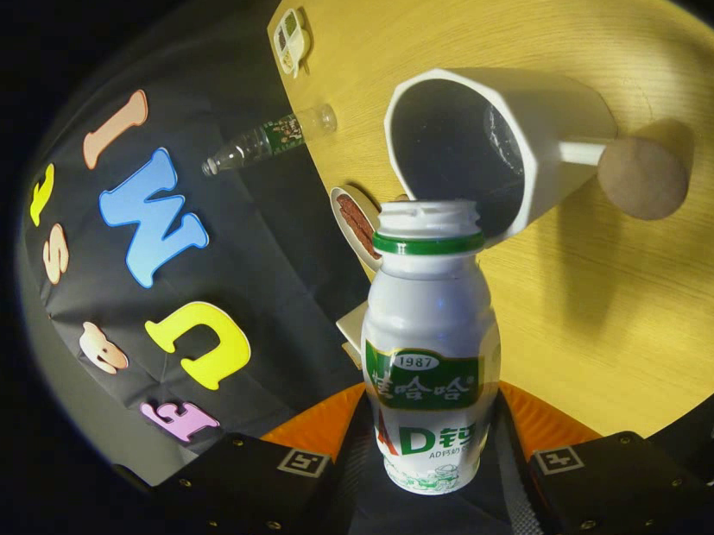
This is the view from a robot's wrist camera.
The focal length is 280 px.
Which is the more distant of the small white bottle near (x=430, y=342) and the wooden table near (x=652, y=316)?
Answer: the wooden table
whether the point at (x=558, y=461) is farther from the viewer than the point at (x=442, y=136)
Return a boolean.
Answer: false
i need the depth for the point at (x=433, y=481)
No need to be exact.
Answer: 0.10 meters
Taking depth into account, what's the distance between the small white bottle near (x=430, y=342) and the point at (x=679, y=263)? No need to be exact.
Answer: 0.16 meters
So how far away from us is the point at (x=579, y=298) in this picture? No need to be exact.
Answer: 0.17 meters
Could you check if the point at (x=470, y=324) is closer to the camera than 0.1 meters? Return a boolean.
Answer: true
